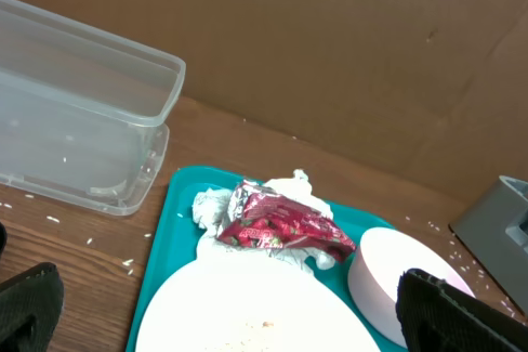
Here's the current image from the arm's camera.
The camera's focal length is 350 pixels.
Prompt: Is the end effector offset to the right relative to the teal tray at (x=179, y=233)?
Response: yep

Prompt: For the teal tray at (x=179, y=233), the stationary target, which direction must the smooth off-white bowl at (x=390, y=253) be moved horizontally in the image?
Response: left

